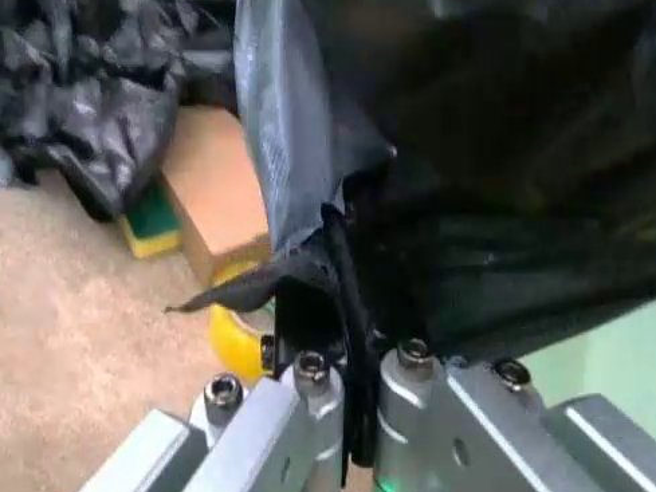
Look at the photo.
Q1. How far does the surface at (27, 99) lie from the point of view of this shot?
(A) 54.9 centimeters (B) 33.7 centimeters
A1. A

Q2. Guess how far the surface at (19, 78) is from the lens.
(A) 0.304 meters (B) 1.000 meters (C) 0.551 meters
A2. C

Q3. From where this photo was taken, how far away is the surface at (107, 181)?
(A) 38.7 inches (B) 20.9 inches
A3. B

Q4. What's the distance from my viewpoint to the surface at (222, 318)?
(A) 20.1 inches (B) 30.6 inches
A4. A

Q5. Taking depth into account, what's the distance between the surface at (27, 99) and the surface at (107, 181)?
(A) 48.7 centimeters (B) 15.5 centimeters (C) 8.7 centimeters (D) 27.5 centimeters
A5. B

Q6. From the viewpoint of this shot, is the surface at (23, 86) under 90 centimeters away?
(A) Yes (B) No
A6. A

